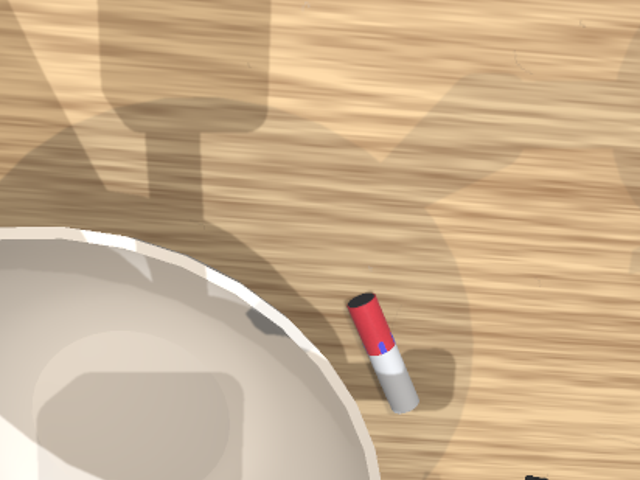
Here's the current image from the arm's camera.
Checking: how far is the spot at pixel (80, 166) from the bowl at (67, 403)? Report lengths in m.

0.08 meters

Find the real distance, not the image one, between the battery at (382, 351) and the spot at pixel (421, 39). Report lengths in m.

0.10 meters

Along the viewing direction, how far away is the battery at (382, 351)? Report lengths in m.

0.21 meters

i need the depth for the bowl at (67, 403)
Report lengths in m.

0.22 meters

what is distance of the spot at pixel (80, 166) to the camera
Report lengths in m.

0.20 meters

